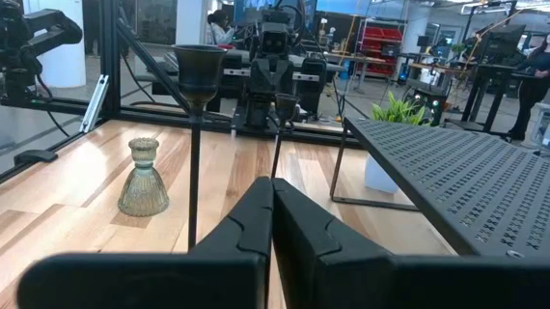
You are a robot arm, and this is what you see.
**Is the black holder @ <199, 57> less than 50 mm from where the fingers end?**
no

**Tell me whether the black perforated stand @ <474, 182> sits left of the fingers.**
no

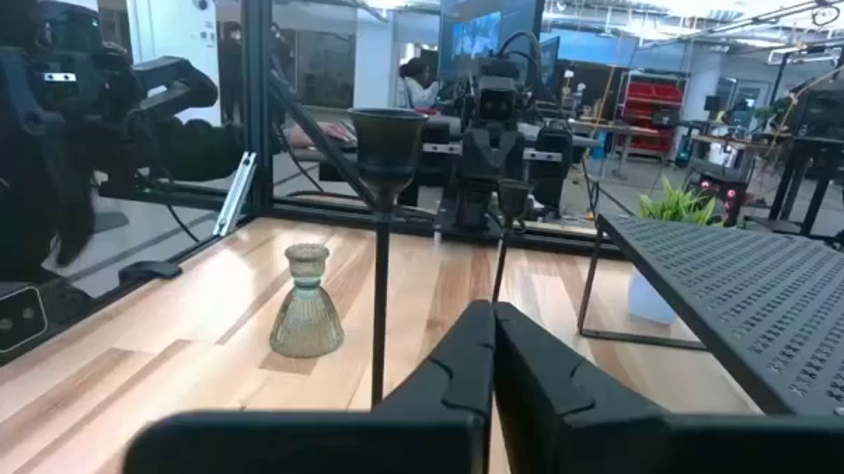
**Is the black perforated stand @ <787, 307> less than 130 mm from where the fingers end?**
no

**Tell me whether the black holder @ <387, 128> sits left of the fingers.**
yes

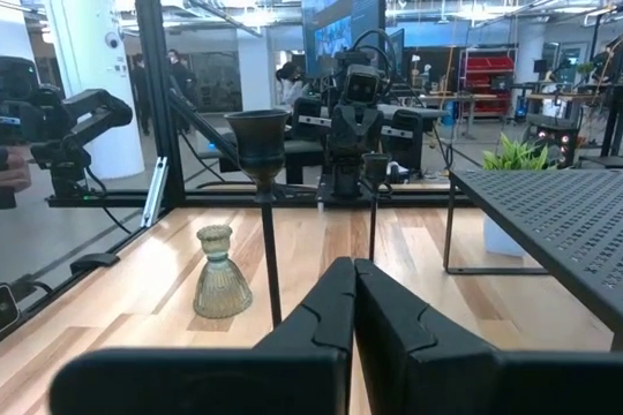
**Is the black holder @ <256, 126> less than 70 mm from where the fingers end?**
no

